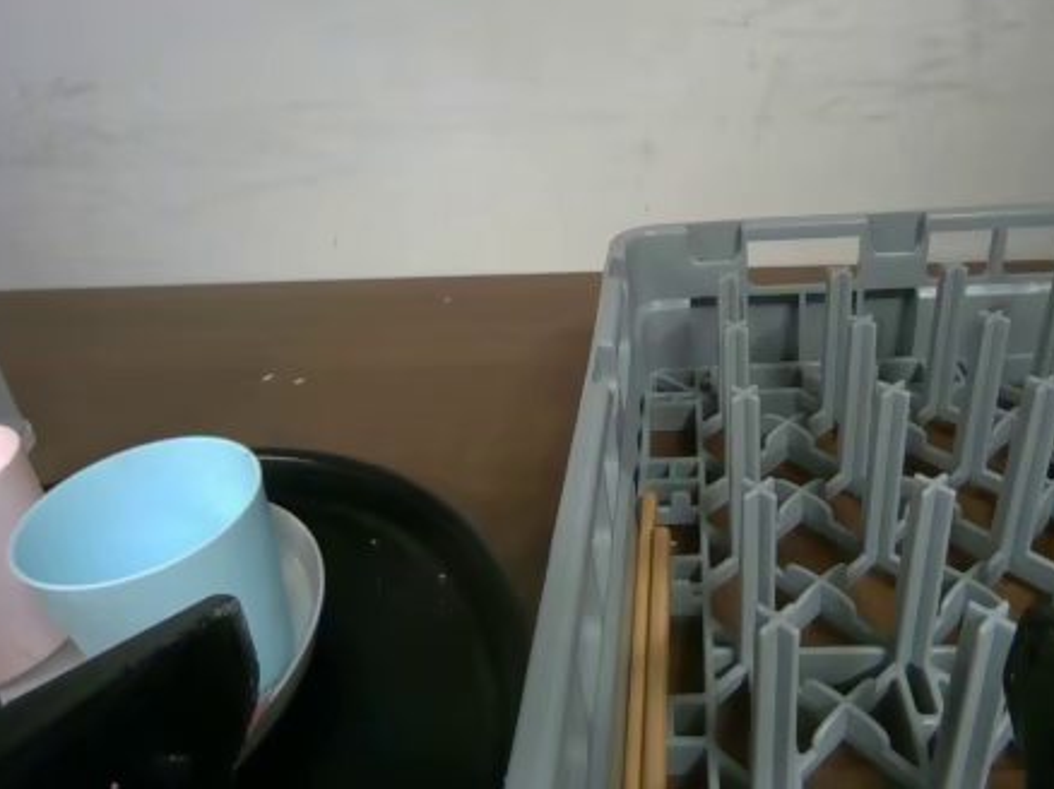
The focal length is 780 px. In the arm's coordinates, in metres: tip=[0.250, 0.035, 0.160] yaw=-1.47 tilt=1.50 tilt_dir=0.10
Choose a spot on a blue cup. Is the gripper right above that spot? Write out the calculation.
Blue cup: at (140, 540)
Going straight down, the gripper lands: below the picture
Offset right in the picture: about -0.184 m
Offset up in the picture: about 0.148 m
Picture right, in the arm's axes = (cos(yaw), sin(yaw)) = (cos(-1.47), sin(-1.47)) = (0.101, -0.995)
Picture up, in the arm's axes = (-sin(yaw), cos(yaw)) = (0.995, 0.101)
Move = offset right * picture right + offset up * picture up = -0.184 * (0.101, -0.995) + 0.148 * (0.995, 0.101) = (0.129, 0.198) m
Goal = tip + move = (0.250, 0.035) + (0.129, 0.198) = (0.379, 0.233) m
Distance to move = sqrt(0.129^2 + 0.198^2) = 0.236 m
Lined up (within 0.02 m)? 0.236 >= 0.02, so no
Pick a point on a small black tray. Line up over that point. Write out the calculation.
Small black tray: at (403, 708)
Going straight down, the gripper lands: below the picture
Offset right in the picture: about -0.094 m
Offset up in the picture: about 0.122 m
Picture right, in the arm's axes = (cos(yaw), sin(yaw)) = (cos(-1.47), sin(-1.47)) = (0.101, -0.995)
Picture up, in the arm's axes = (-sin(yaw), cos(yaw)) = (0.995, 0.101)
Move = offset right * picture right + offset up * picture up = -0.094 * (0.101, -0.995) + 0.122 * (0.995, 0.101) = (0.112, 0.106) m
Goal = tip + move = (0.250, 0.035) + (0.112, 0.106) = (0.362, 0.141) m
Distance to move = sqrt(0.112^2 + 0.106^2) = 0.154 m
Lined up before the move (within 0.02 m)? 0.154 >= 0.02, so no
